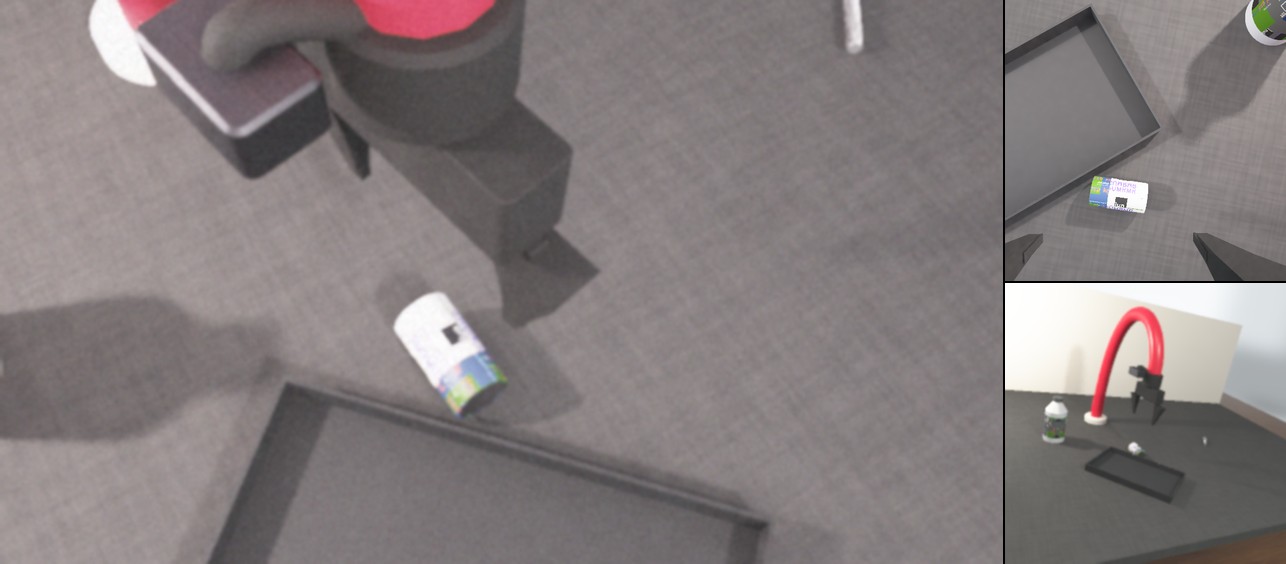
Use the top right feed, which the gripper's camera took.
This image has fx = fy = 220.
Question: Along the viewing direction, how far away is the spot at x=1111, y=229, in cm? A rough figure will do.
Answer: I'd say 27 centimetres.

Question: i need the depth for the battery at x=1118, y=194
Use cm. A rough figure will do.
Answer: Close to 23 centimetres.

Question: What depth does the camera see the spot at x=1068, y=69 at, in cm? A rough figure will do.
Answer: I'd say 26 centimetres.

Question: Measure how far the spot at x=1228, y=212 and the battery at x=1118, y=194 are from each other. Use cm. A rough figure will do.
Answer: About 14 centimetres.

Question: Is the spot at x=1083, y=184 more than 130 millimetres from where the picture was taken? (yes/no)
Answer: Yes

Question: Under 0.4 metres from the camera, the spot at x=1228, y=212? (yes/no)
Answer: Yes

